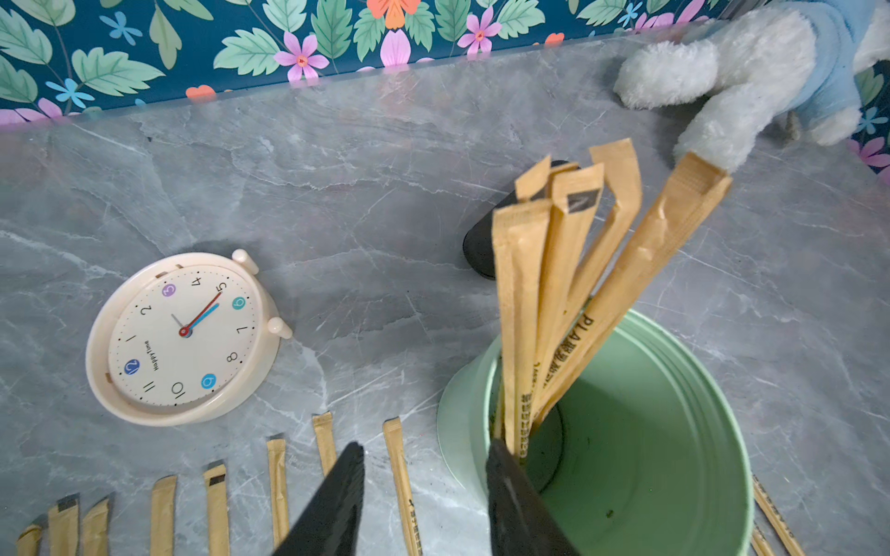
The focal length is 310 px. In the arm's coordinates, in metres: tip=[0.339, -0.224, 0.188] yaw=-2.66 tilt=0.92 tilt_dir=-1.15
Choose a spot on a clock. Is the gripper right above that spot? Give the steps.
Clock: pixel (187, 332)
Where the gripper would land: (413, 446)
Error right in the picture ≈ -0.175 m
Error up in the picture ≈ 0.075 m
Picture right, in the arm's axes = (cos(yaw), sin(yaw)) = (cos(-2.66), sin(-2.66)) = (-0.886, -0.463)
Picture up, in the arm's axes = (-sin(yaw), cos(yaw)) = (0.463, -0.886)
Move = error right × picture right + error up × picture up = -0.175 × (-0.886, -0.463) + 0.075 × (0.463, -0.886) = (0.190, 0.015) m
New position = tip + move = (0.339, -0.224) + (0.190, 0.015) = (0.529, -0.209) m
Length of the move = √(0.190² + 0.015²) = 0.191 m
Lined up (within 0.02 m)? 0.191 ≥ 0.02, so no
